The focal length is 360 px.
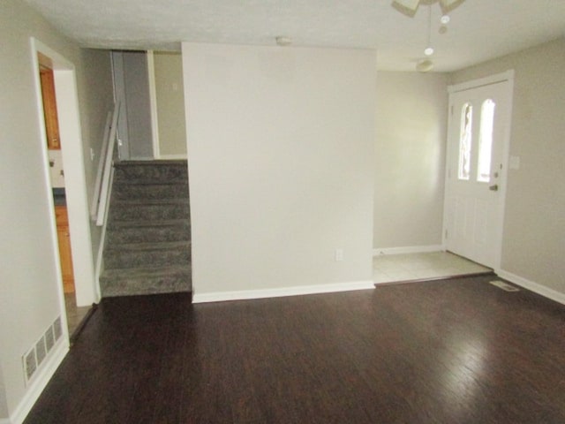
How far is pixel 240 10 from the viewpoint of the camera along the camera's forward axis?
7.75ft

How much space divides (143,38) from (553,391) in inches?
149

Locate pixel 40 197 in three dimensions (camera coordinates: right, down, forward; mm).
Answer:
(-1529, -92, 2279)

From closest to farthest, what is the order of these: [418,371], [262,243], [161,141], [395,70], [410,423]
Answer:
[410,423] < [418,371] < [262,243] < [395,70] < [161,141]

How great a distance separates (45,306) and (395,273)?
3357mm

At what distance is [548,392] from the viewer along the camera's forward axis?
211 centimetres

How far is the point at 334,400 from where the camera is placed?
2055 mm

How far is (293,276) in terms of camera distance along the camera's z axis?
11.7ft

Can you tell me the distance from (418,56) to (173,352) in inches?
141

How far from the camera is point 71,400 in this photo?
2.09 m

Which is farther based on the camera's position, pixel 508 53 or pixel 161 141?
pixel 161 141

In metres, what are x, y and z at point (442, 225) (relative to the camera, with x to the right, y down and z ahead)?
(2.20, 0.19, 4.96)

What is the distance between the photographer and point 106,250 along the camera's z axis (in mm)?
3828

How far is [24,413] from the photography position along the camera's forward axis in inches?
76.9

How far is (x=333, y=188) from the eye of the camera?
3518 millimetres

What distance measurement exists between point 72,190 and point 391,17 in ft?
9.70

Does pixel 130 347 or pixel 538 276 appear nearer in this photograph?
pixel 130 347

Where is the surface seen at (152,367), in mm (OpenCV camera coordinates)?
(-861, 1030, 2389)

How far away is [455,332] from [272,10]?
8.87 ft

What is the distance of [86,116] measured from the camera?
3.47m

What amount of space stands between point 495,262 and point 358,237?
1.71m

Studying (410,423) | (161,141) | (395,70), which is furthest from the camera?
(161,141)
